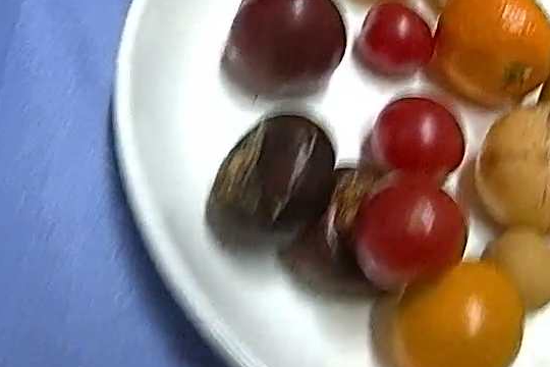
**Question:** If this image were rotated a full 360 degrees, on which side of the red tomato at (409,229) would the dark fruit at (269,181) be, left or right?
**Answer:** left

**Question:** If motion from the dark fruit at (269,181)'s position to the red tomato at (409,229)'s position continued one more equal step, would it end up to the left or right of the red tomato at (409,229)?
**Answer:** right

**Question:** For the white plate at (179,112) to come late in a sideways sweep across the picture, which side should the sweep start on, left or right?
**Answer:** right

